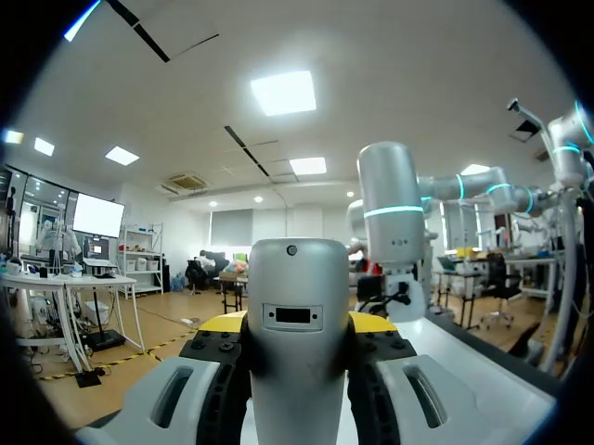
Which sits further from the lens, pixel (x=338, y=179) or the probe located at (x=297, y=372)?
Farther: pixel (x=338, y=179)
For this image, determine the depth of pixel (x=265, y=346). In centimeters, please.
7.8 cm.
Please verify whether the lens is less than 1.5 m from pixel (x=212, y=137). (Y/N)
N
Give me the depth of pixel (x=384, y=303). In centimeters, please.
Depth: 25.6 cm.
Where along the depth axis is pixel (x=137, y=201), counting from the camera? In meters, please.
I'd estimate 3.504 m.
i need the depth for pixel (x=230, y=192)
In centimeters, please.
That's 439.4 cm.
